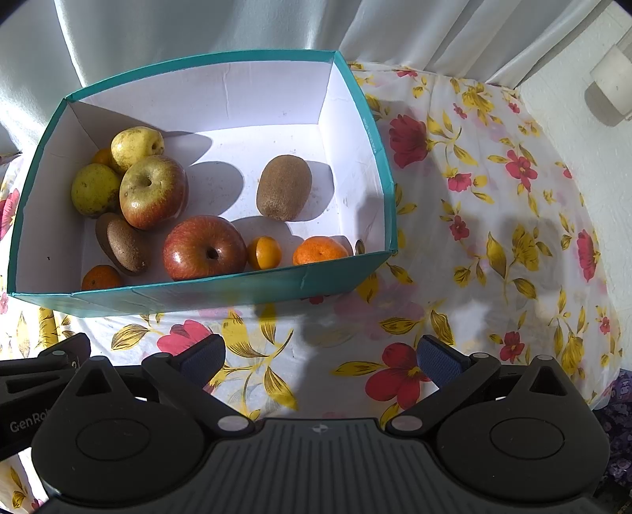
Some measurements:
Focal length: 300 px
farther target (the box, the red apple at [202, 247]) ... The box
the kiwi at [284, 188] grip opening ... 2 inches
